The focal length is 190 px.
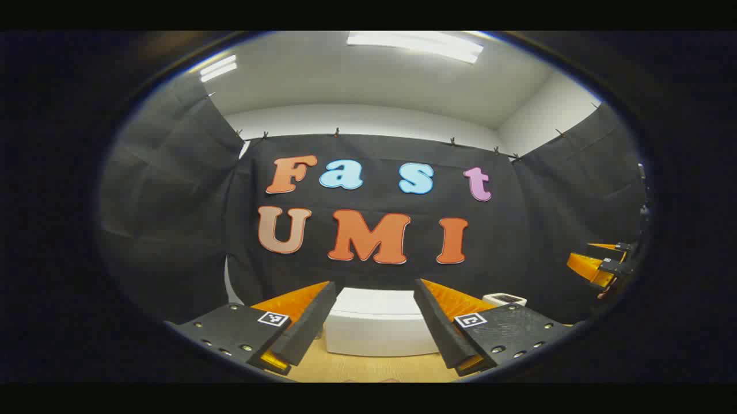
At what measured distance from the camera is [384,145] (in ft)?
3.53

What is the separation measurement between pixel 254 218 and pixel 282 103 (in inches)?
59.34

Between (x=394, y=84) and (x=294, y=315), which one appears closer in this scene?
(x=294, y=315)

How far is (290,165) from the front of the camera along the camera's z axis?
99.6 cm

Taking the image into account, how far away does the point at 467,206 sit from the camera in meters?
0.85

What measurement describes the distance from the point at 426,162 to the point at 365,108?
3.417 ft

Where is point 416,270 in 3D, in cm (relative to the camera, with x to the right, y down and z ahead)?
(22.5, 32.3, 81.5)

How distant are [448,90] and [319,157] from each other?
4.950 feet

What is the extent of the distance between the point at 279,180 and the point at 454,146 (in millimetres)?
1099

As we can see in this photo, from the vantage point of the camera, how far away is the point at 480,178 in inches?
34.65

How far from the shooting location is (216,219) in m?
0.80

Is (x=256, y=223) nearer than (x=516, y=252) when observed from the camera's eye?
No

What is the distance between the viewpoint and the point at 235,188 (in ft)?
3.04

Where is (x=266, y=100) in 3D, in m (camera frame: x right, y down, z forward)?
(-1.103, -1.359, 1.412)

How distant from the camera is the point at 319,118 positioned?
1469mm

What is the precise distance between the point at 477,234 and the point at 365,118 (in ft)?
4.72

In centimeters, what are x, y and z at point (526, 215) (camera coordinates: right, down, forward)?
(82.6, 3.0, 70.0)

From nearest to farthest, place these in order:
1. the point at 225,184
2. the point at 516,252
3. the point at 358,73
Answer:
the point at 516,252, the point at 225,184, the point at 358,73

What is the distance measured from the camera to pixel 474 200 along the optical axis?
2.786ft

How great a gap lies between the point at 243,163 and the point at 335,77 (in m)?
1.21

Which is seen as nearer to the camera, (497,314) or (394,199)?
(497,314)

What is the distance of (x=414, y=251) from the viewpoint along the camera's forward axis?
33.35 inches

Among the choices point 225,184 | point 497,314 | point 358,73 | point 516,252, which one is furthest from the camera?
point 358,73
